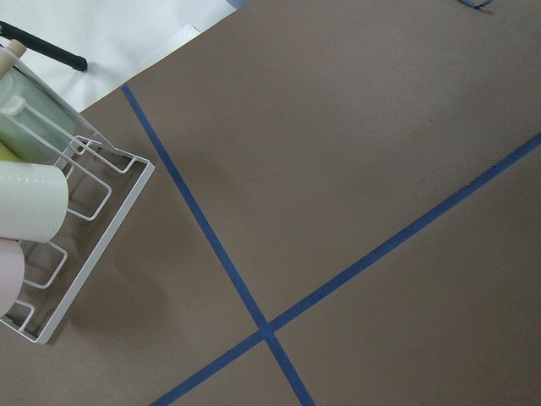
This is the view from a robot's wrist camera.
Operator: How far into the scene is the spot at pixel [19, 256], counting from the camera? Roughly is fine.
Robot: 35 cm
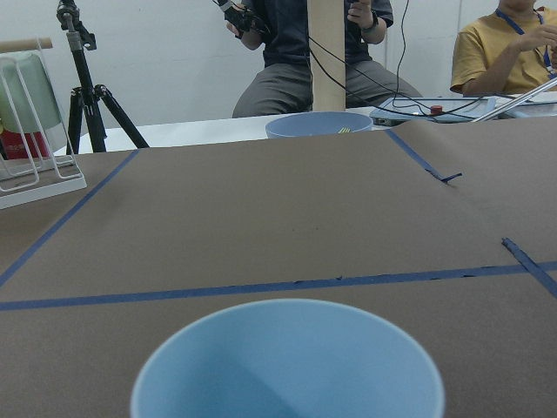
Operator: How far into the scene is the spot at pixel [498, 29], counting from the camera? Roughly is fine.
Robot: 155 cm
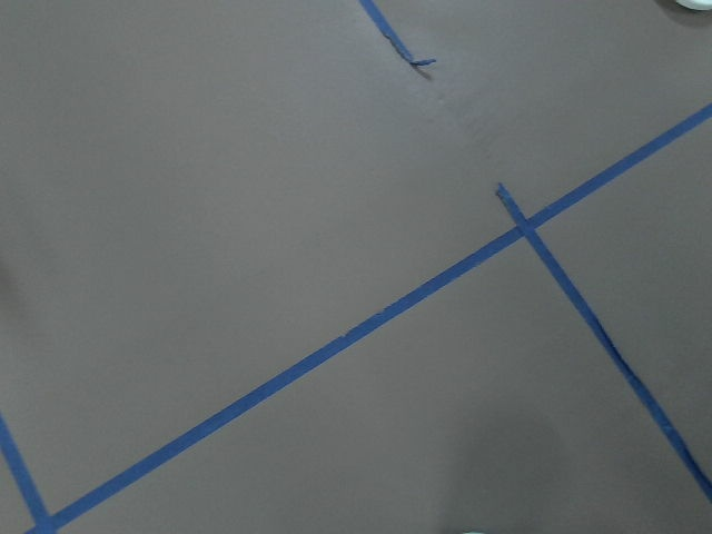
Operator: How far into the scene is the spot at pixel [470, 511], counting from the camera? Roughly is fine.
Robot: 36 cm
